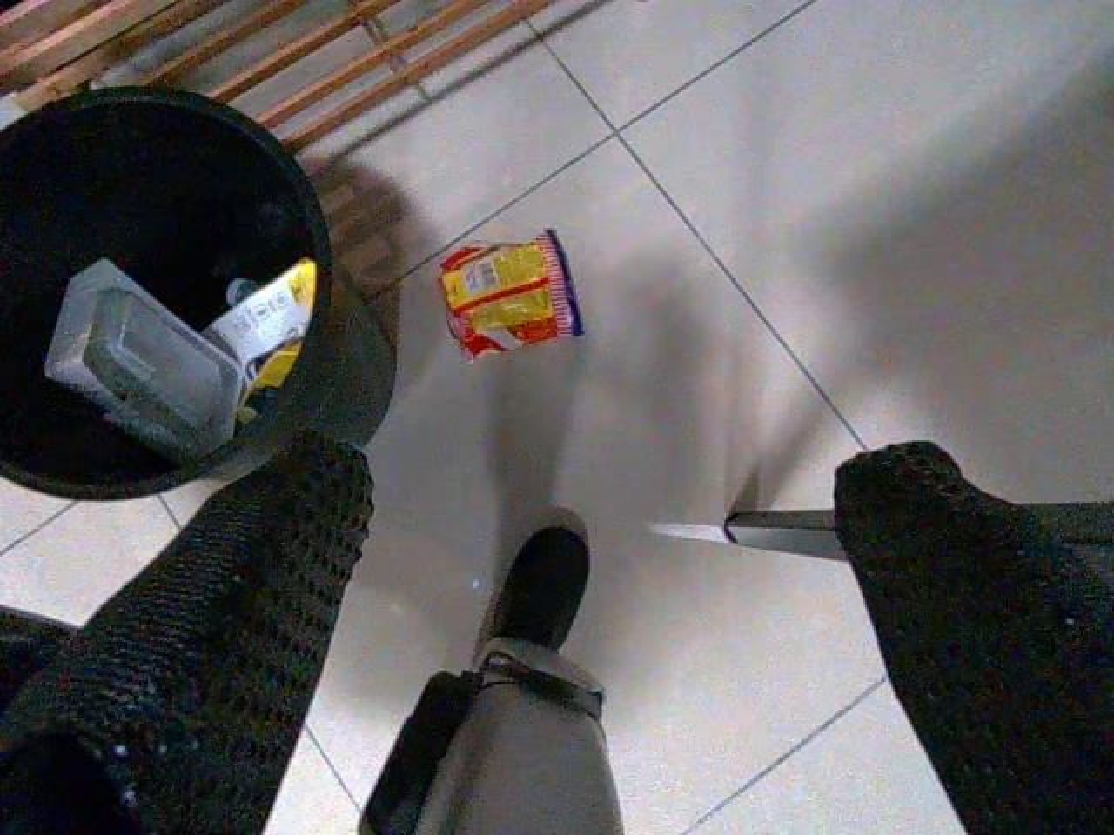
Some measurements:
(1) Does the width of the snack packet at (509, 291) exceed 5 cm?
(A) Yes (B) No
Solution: A
